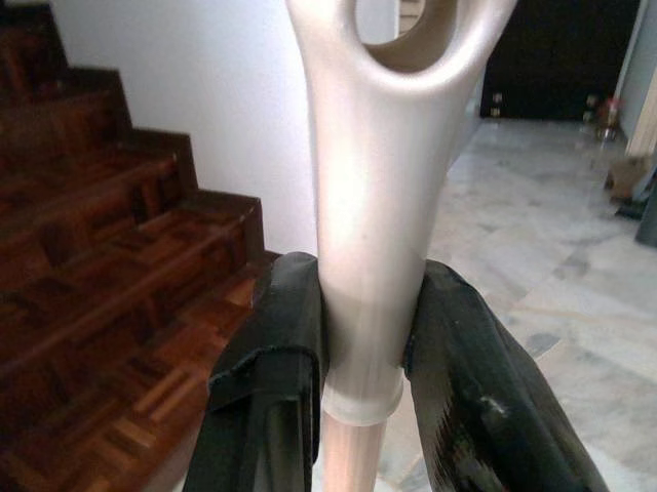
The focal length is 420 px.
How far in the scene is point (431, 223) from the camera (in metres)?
0.074

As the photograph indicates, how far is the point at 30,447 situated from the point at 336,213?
95.8 cm

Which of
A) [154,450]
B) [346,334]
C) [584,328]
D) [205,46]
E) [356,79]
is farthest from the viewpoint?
[584,328]

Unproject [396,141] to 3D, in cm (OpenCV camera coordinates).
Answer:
(1.0, -1.5, 6.1)

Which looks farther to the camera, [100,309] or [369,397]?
[100,309]

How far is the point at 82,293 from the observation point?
84.1 centimetres

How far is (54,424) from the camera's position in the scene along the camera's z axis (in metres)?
0.783

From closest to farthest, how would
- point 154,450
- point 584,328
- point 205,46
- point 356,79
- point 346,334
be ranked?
point 356,79, point 346,334, point 154,450, point 205,46, point 584,328

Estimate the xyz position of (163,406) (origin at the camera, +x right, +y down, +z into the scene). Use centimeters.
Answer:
(-31.3, 30.9, 79.2)

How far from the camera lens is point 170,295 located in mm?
932

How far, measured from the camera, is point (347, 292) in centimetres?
7.7

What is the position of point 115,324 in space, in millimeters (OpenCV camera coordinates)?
(-426, 162, 835)

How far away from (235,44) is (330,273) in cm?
92.9

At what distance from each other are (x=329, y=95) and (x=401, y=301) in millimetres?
40

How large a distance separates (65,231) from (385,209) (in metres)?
1.022

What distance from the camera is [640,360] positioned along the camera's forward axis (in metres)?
1.023

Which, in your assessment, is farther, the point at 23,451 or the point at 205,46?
the point at 205,46

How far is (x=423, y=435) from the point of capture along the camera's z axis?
0.265 feet

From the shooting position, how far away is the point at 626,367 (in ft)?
3.298

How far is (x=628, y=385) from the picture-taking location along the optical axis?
956 mm

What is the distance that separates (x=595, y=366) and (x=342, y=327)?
1164 mm

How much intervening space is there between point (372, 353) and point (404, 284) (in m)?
0.018

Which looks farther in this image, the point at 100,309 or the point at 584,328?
the point at 584,328
